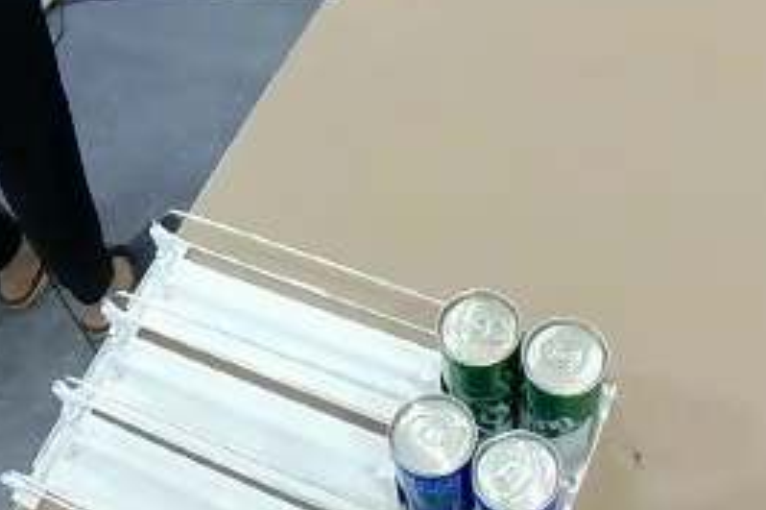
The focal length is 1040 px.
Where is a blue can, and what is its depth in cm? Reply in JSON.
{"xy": [436, 430], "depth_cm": 59.0}
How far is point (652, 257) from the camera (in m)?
0.791
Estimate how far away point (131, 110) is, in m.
2.113
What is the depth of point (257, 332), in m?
0.784
